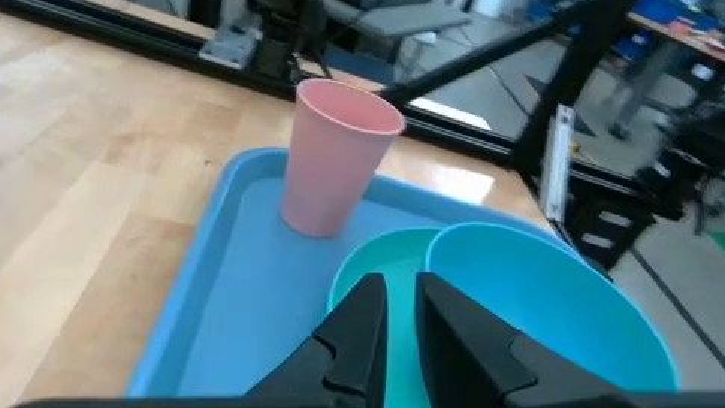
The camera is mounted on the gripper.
i need the depth for point (712, 366)
Answer in cm. Reply in plain English. 187.8 centimeters, roughly.
Hey, which is nearer the camera, point (269, 317) or point (639, 105)? Reply in plain English. The closer one is point (269, 317).
Depth to point (344, 118), please. Answer in cm. Reply in plain English. It's about 39.7 centimeters away.
As seen in the photo, which lies farther from the camera: point (694, 250) or point (226, 195)? Reply in plain English. Point (694, 250), by depth.
